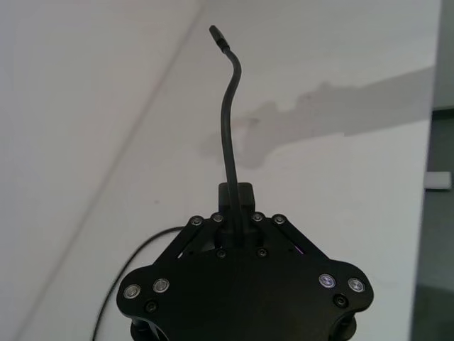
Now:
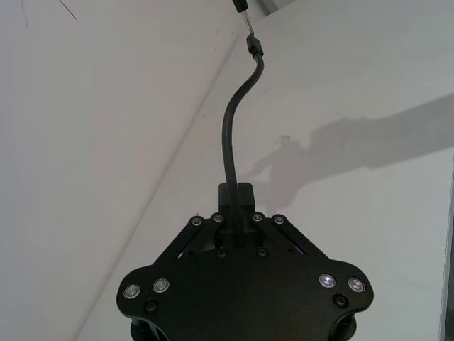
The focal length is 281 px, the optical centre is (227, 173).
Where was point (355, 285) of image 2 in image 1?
on the gripper
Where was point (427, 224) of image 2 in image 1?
[398, 219]
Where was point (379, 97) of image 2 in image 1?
[351, 82]
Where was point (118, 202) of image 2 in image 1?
[65, 187]
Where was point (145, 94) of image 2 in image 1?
[97, 65]
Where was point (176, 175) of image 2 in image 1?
[133, 158]
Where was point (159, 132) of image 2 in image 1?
[114, 109]
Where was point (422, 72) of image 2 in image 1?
[395, 57]
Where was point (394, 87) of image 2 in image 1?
[367, 72]
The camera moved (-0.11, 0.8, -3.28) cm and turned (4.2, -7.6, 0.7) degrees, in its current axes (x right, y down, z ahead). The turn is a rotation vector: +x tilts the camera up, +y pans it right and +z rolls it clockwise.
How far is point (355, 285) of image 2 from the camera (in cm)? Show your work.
Match in image 1: it moves with the camera, so can't triangulate
Depth by eye ≈ 9.8 cm
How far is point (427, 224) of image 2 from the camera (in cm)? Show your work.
Match in image 1: (398, 219)
Lens distortion: small
With the camera's turn undone = (398, 219) rotated by (-4.2, 7.6, -0.7) degrees = (458, 244)
Parallax in x = 458 − 427 = 31 px
Pixels from centre = 458 − 227 = 231 px
Depth = (focal length × move right − pixels from centre × move ahead) ÷ parallax = (281 × (-0.11) − 231 × (-3.28)) ÷ 31 = (-30.91 − (-757.68)) ÷ 31 = 726.77 ÷ 31 = 23.4 cm
